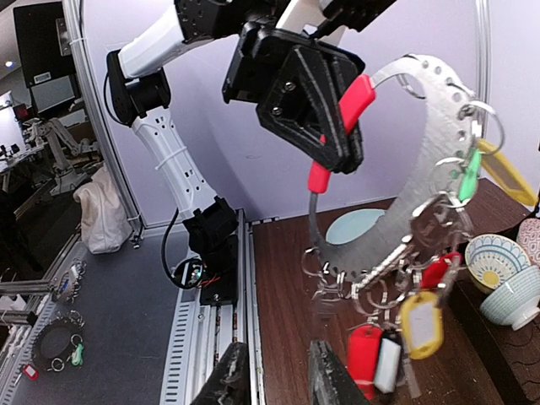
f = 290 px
**Question:** Tell me the distance from the viewpoint to the spot at [45, 240].
**Answer:** 228 cm

**Question:** is the camera less than 7 cm away from the spot at [348, 280]
**Answer:** no

**Question:** How far is the spot at [492, 22] located from the spot at [45, 240]?
**Answer:** 353 cm

